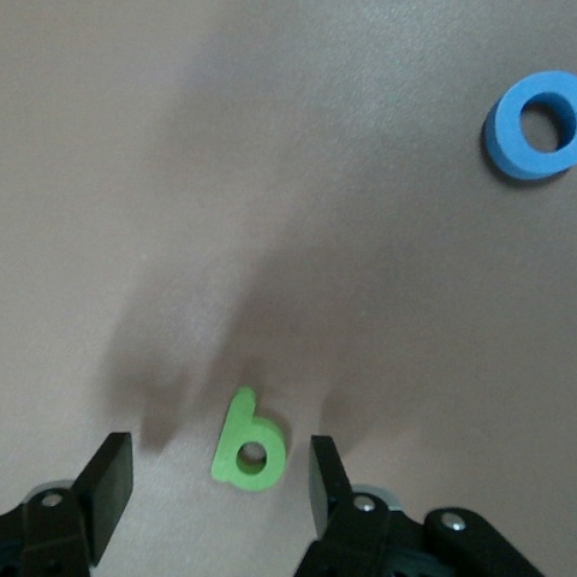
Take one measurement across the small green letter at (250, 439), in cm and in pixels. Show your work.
Physical span ≈ 2.2 cm
Endpoints: (223, 431), (285, 450)
Apparent span = √((285 - 223)² + (450 - 431)²) = 65 px
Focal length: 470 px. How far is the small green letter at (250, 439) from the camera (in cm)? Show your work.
Depth = focal length × physical span / apparent span = 470 × 2.2 / 65 = 15.9 cm
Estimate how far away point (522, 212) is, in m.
0.157
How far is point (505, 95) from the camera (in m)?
0.148
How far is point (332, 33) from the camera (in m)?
0.158
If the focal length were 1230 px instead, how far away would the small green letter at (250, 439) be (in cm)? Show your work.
Depth = focal length × physical span / apparent span = 1230 × 2.2 / 65 = 41.6 cm
